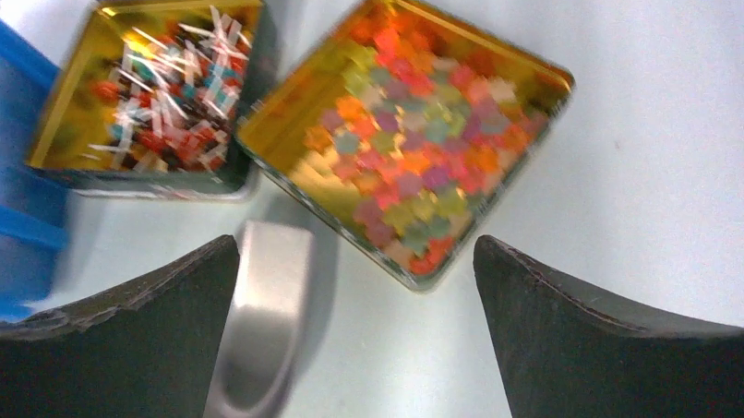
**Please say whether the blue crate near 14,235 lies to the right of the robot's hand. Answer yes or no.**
No

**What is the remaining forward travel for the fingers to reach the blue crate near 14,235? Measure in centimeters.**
7.6

